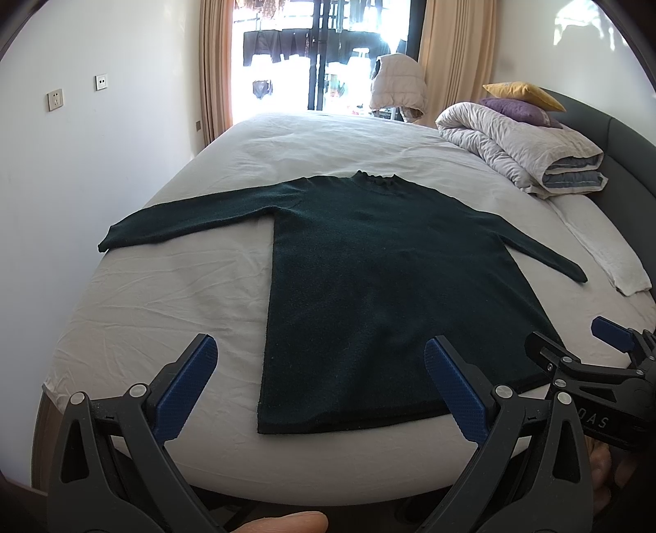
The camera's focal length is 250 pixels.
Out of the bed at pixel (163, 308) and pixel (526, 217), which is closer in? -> the bed at pixel (163, 308)
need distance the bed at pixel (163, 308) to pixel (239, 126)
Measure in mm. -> 1020 millimetres
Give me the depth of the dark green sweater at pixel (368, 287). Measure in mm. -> 349 millimetres
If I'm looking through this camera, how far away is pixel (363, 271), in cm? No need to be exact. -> 37 centimetres
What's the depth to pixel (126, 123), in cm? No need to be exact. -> 103 centimetres
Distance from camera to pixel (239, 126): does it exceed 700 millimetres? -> yes
